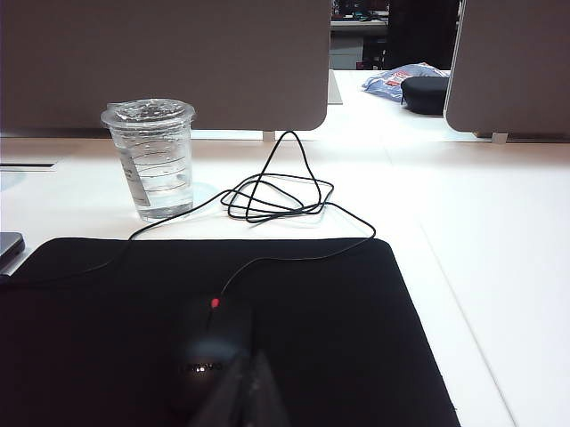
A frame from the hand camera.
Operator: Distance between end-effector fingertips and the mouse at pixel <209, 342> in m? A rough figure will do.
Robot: Looks like 0.18 m.
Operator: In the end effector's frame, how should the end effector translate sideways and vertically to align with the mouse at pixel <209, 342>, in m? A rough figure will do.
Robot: Shift 0.05 m left and 0.13 m down.
